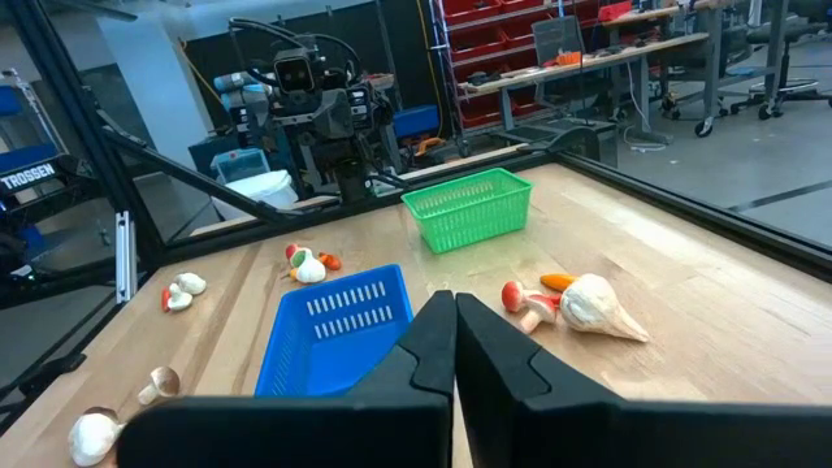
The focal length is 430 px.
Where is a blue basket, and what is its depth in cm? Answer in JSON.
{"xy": [345, 317], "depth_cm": 40.3}
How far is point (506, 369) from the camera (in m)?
0.07
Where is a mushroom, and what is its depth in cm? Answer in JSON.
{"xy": [163, 388], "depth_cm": 37.5}
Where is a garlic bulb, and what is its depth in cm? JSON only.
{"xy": [593, 312], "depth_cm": 32.1}
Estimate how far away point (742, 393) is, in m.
0.26
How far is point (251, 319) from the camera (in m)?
0.48
